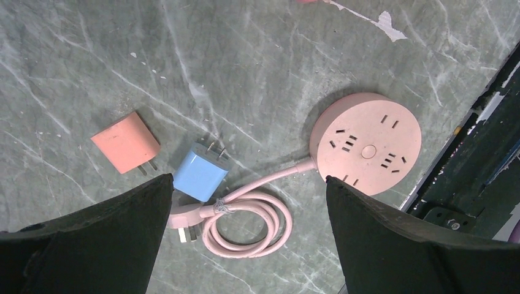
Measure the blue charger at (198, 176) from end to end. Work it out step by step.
Actual size ~ 4.8 cm
Opposite edges: (187, 194), (214, 152)
Size in pixels = sqrt((214 - 187)**2 + (194 - 152)**2) = 50 px
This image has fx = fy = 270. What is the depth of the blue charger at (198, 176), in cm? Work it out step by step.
Depth = focal length * actual size / size in pixels = 270 * 4.8 / 50 = 25.9 cm
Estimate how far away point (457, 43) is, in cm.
24.1
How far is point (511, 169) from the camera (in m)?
0.30
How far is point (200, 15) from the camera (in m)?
0.22
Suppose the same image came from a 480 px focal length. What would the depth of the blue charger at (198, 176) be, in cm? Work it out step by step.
Depth = focal length * actual size / size in pixels = 480 * 4.8 / 50 = 46.1 cm
